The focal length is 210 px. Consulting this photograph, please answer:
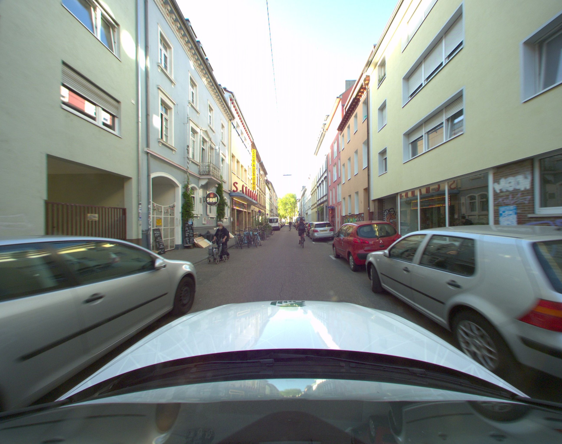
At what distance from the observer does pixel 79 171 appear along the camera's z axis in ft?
25.9

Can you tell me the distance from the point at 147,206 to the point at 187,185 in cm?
359

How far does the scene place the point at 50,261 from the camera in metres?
1.86

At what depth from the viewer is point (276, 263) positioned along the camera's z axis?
7.57m

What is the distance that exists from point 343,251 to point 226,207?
1566 centimetres

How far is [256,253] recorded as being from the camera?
1051 centimetres

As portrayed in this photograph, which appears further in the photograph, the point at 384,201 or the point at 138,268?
the point at 384,201

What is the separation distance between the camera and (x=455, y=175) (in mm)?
7100

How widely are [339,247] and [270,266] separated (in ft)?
8.81

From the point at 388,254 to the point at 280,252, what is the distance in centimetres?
668

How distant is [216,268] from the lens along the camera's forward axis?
724 centimetres

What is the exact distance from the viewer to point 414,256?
10.5ft

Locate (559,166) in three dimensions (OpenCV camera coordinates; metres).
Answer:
(9.27, -1.82, 7.09)

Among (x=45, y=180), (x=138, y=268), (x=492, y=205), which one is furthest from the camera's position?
(x=492, y=205)

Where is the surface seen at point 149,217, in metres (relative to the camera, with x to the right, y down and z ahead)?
(-5.82, -0.14, 9.05)

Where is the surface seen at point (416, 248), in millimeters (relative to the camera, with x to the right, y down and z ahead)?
(2003, 411, 3205)

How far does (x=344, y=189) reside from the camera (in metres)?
21.1

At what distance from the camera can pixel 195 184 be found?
44.8 ft

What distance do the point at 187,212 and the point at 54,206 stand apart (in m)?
6.51

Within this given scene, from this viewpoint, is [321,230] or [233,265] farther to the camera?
[321,230]

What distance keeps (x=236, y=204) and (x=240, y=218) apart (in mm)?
4244

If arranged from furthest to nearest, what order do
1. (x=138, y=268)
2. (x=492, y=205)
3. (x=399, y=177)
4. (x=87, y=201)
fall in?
(x=399, y=177) > (x=87, y=201) > (x=492, y=205) > (x=138, y=268)

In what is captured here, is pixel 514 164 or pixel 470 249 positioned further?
pixel 514 164
